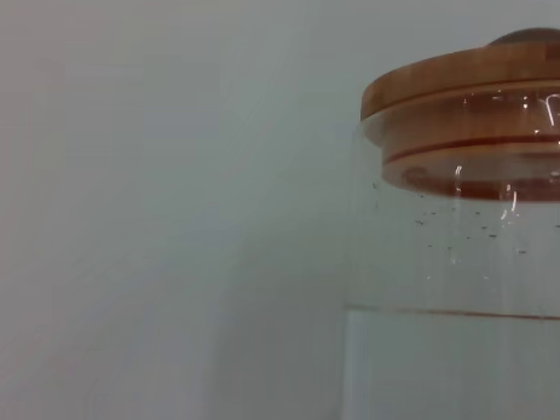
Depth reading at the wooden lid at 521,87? approximately 24.1 centimeters
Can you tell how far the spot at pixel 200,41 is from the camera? approximately 38.6 centimeters
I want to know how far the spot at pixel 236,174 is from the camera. approximately 37.7 centimeters
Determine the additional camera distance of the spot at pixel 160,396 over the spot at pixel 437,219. approximately 9.9 centimeters
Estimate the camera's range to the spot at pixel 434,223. approximately 26.6 centimeters
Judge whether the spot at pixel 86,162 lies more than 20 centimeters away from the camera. yes
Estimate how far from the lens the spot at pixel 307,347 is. approximately 36.7 centimeters
